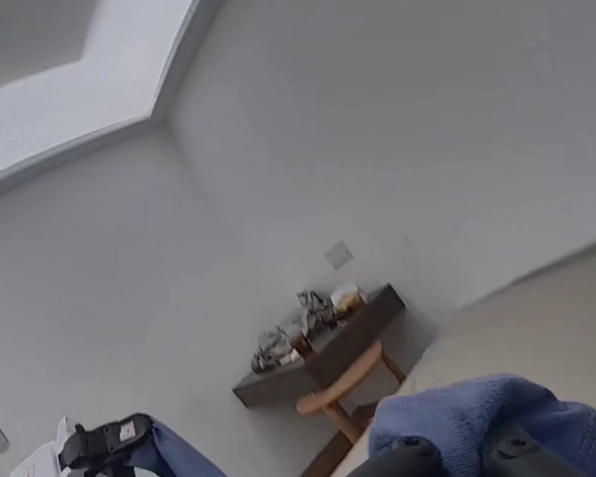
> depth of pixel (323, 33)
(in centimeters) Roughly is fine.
168 cm.
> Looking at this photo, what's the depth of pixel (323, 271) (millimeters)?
2331 mm.
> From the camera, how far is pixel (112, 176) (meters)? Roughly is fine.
2.62 m.
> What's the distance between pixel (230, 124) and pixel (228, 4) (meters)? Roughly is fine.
0.63 m.
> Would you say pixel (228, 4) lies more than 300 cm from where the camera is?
No.
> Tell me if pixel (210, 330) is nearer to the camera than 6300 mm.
Yes.
